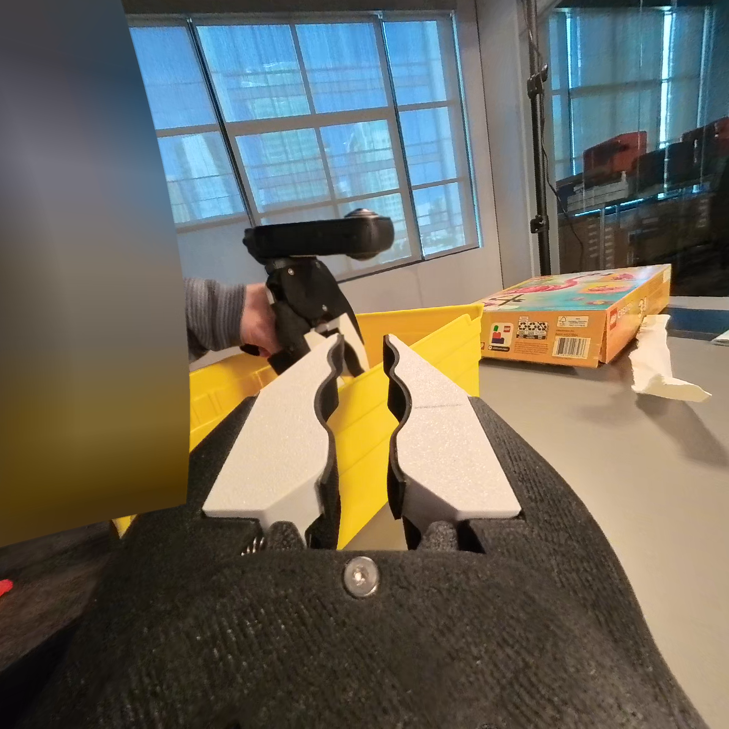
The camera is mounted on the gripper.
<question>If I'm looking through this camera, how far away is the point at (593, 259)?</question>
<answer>313 centimetres</answer>
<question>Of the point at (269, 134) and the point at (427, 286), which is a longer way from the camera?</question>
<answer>the point at (427, 286)</answer>
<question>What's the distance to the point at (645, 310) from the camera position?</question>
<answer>38 centimetres</answer>
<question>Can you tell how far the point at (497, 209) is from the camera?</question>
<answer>325 centimetres</answer>
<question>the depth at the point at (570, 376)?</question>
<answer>33 centimetres</answer>
